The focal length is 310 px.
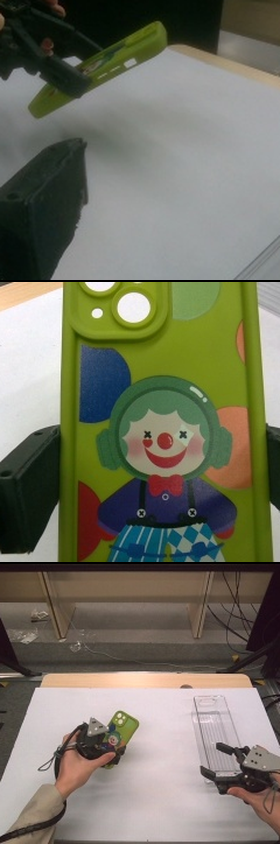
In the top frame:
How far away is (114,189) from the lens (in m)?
0.291

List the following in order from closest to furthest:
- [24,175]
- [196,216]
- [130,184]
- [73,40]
1. [24,175]
2. [196,216]
3. [130,184]
4. [73,40]

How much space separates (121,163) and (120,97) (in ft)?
0.531

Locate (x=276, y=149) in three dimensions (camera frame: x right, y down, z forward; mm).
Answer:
(153, 11, 329)

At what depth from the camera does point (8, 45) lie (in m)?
0.245

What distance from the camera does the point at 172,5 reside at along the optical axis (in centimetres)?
150.7

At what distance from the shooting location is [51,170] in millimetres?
76

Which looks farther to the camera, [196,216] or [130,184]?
[130,184]

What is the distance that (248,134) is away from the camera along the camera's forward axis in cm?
35.8

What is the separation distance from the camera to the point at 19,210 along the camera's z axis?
65 mm

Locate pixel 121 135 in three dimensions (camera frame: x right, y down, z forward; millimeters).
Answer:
(-21, -5, 370)

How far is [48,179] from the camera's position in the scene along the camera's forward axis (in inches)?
2.87

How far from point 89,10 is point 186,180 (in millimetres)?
1110

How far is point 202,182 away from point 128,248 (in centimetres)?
9.8

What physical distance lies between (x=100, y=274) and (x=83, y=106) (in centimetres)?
26.9

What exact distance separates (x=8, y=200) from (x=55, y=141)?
310 mm

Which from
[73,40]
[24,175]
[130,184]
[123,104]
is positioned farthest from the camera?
[123,104]

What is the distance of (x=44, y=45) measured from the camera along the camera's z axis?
33.7cm

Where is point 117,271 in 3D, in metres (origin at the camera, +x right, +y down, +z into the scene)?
(-0.015, 0.092, 0.219)

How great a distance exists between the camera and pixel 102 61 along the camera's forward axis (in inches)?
12.30

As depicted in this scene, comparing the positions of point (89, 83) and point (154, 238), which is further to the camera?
point (89, 83)

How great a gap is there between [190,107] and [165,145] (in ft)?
0.327

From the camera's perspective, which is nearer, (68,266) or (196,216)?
(68,266)
